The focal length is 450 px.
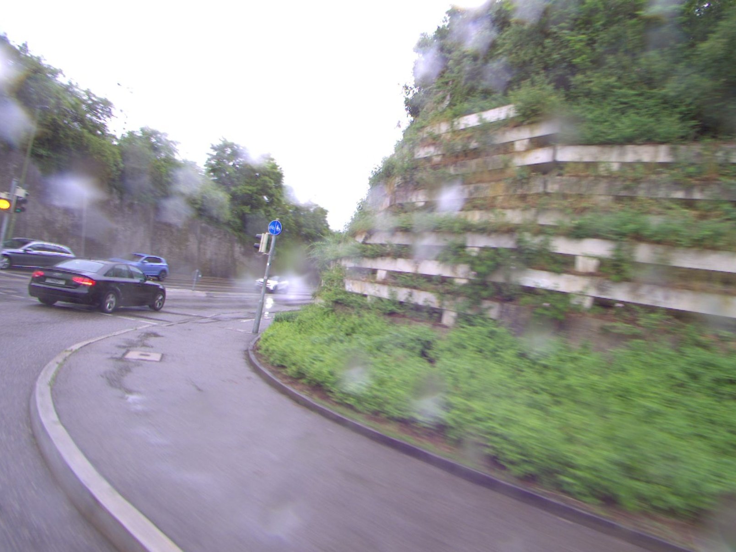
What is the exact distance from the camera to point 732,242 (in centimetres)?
564

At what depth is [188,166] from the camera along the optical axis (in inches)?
1701

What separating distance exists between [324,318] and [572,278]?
5.56 m

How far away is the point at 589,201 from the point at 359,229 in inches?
217

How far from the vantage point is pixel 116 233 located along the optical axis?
32461 mm

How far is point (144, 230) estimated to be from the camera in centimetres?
3511

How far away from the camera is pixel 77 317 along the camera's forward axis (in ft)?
37.5

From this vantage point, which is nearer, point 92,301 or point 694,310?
point 694,310

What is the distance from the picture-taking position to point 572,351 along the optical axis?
19.9 ft

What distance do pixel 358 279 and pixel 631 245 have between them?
5.77 m

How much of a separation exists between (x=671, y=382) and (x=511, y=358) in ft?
6.23

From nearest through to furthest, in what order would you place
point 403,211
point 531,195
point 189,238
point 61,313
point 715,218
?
1. point 715,218
2. point 531,195
3. point 403,211
4. point 61,313
5. point 189,238

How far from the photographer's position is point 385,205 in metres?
12.0

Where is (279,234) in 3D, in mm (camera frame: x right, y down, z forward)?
(-2511, -1156, 13344)

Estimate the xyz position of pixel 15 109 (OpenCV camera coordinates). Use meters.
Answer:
(-18.36, -8.36, 25.30)

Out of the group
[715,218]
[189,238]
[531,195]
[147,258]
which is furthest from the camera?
[189,238]

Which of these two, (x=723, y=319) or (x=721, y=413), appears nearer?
(x=721, y=413)

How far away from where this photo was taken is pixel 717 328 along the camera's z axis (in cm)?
569

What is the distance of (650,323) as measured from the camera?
226 inches

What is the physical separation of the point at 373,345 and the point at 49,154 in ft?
93.2

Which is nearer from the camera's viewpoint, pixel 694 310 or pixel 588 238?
pixel 694 310

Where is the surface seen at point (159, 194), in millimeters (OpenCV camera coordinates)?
(-16233, -6133, 36899)

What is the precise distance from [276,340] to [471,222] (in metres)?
4.11
